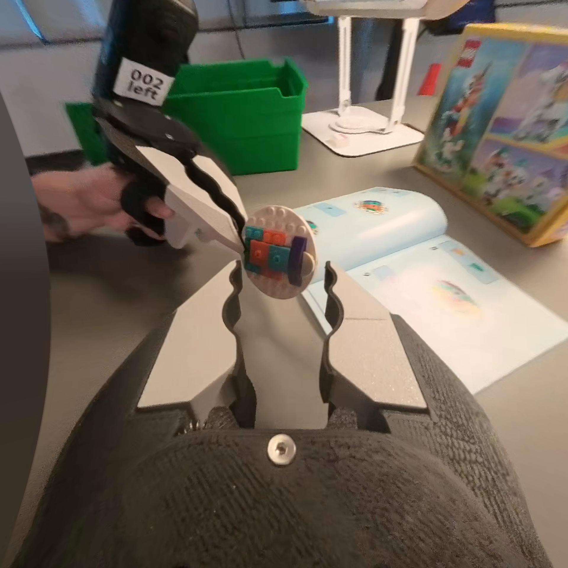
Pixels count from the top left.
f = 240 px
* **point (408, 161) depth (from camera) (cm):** 36.4
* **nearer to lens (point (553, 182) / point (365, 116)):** point (553, 182)
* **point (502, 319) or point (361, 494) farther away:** point (502, 319)
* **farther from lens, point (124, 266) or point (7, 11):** point (7, 11)
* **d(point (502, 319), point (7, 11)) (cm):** 318.5
